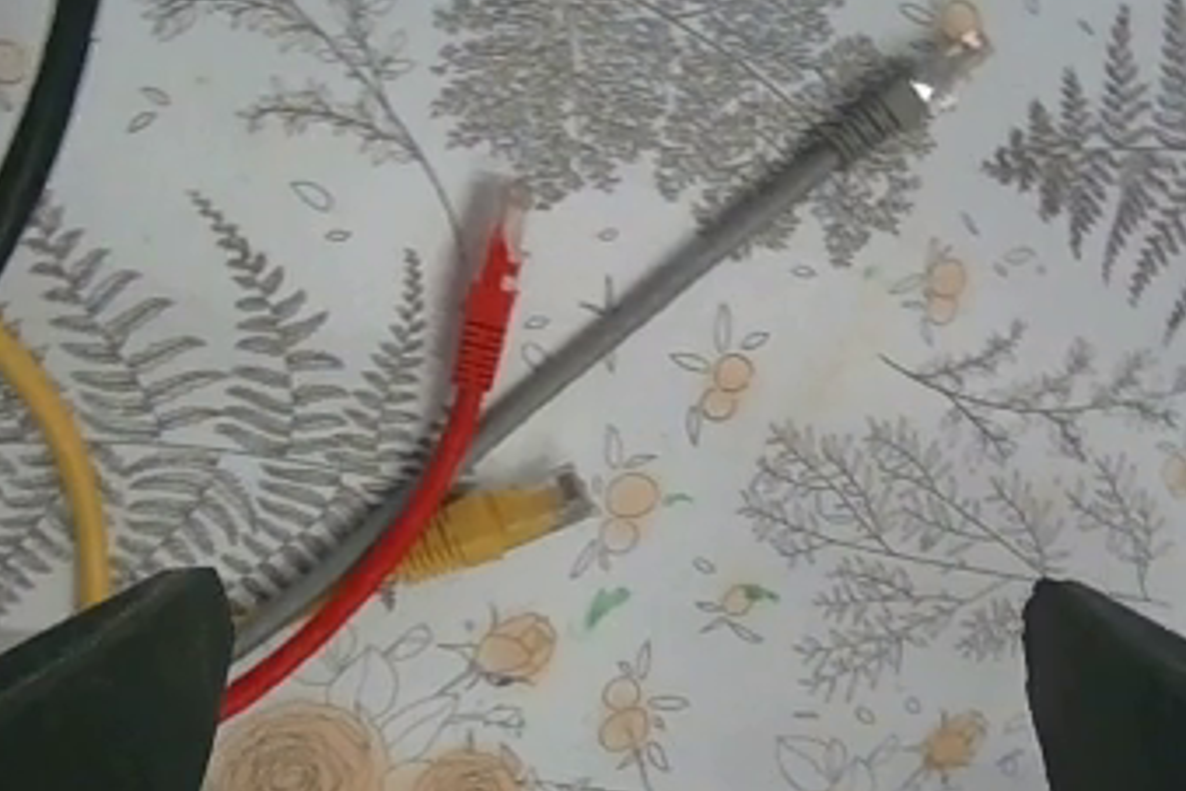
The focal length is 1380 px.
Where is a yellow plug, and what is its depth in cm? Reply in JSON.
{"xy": [488, 523], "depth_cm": 28.9}
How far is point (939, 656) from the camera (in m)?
0.370
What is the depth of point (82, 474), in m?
0.260
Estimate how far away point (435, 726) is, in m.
0.313
